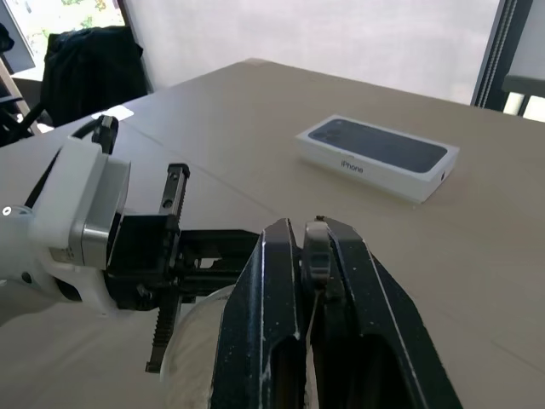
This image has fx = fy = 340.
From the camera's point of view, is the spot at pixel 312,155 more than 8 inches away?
yep

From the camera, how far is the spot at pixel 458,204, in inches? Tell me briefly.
It's about 13.9 inches away.

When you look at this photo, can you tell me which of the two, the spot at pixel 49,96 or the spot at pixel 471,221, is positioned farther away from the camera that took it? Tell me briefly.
The spot at pixel 49,96, I'd say.

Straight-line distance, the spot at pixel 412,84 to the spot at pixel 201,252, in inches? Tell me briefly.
roughly 29.8 inches

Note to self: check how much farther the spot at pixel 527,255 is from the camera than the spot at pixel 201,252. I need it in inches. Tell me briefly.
by 3.8 inches

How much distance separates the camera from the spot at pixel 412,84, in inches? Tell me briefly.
The depth is 30.6 inches.

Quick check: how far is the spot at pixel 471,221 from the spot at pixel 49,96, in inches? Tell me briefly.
About 50.0 inches.

